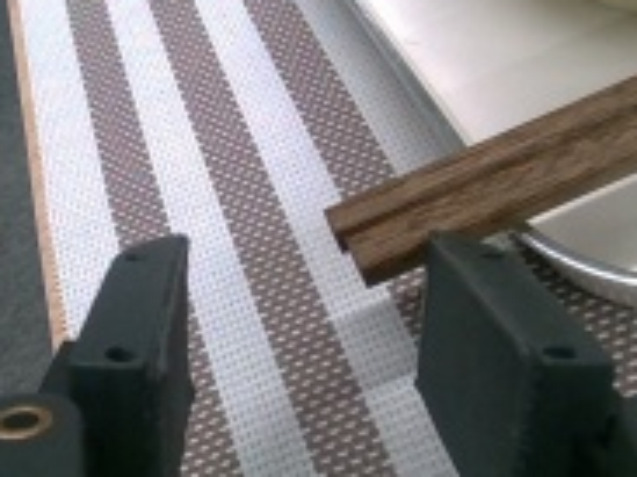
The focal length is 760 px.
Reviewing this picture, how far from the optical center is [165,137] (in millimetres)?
169

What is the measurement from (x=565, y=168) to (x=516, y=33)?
0.224 ft

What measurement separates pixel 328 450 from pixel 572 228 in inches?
2.14

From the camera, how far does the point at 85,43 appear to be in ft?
0.647

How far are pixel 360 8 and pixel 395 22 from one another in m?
0.018

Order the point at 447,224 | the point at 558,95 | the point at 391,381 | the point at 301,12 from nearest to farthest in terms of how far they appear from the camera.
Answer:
the point at 447,224 → the point at 391,381 → the point at 558,95 → the point at 301,12

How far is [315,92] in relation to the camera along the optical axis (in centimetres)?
16.7

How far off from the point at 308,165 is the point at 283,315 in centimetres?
3.5

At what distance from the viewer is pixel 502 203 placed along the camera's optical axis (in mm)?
98

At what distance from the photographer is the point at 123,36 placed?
7.68 inches

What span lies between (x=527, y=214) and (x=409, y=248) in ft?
0.051

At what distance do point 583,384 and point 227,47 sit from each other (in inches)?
5.33

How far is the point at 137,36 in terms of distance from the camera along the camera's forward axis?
0.635ft

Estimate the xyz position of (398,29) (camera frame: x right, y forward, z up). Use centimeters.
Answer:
(1.7, 16.7, 4.5)

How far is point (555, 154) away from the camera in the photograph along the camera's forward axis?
0.099m

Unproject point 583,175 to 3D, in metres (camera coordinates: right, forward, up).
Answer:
(0.033, 0.101, 0.008)

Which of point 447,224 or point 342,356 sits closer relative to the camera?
point 447,224

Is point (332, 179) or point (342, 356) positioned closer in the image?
point (342, 356)

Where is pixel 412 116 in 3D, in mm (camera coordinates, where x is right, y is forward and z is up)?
(18, 156, 24)

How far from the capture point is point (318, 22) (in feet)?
0.589

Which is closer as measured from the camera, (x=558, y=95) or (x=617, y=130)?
(x=617, y=130)

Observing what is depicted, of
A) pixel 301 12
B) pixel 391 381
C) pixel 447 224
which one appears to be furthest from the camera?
pixel 301 12

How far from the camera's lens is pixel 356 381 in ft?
0.411
